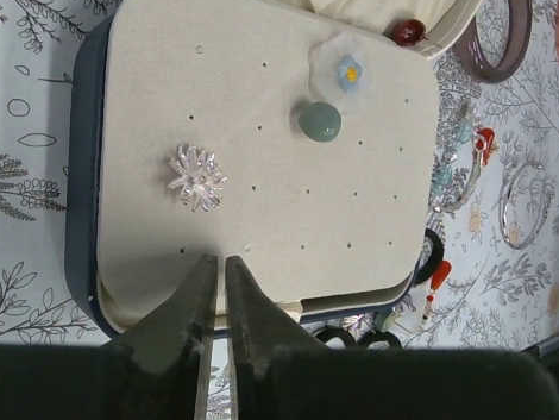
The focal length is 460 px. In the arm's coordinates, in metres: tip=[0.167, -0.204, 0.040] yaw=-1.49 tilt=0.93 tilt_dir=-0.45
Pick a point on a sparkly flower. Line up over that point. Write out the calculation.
Sparkly flower: pixel (201, 179)
Where the gripper would land: (166, 249)
Gap right in the image ≈ -0.007 m (measured in the arm's xy plane; from this camera angle, the point appears right of the landing spot)
Gap up in the image ≈ 0.029 m
Image right, in the arm's axes = (cos(yaw), sin(yaw)) = (cos(-1.49), sin(-1.49)) = (0.081, -0.997)
Image up, in the arm's axes = (-sin(yaw), cos(yaw)) = (0.997, 0.081)
Move = gap right × image right + gap up × image up = -0.007 × (0.081, -0.997) + 0.029 × (0.997, 0.081) = (0.028, 0.009) m
New position = tip + move = (0.167, -0.204) + (0.028, 0.009) = (0.195, -0.195) m
Length of the move = √(0.028² + 0.009²) = 0.029 m
Already lined up (within 0.02 m)? 0.029 ≥ 0.02, so no
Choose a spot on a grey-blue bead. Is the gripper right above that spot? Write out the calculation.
Grey-blue bead: pixel (320, 120)
Where the gripper would land: (166, 249)
Gap right in the image ≈ 0.036 m
Gap up in the image ≈ 0.047 m
Image right, in the arm's axes = (cos(yaw), sin(yaw)) = (cos(-1.49), sin(-1.49)) = (0.081, -0.997)
Image up, in the arm's axes = (-sin(yaw), cos(yaw)) = (0.997, 0.081)
Move = gap right × image right + gap up × image up = 0.036 × (0.081, -0.997) + 0.047 × (0.997, 0.081) = (0.050, -0.032) m
New position = tip + move = (0.167, -0.204) + (0.050, -0.032) = (0.217, -0.236) m
Length of the move = √(0.050² + (-0.032)²) = 0.059 m
Lined up (within 0.02 m)? 0.059 ≥ 0.02, so no
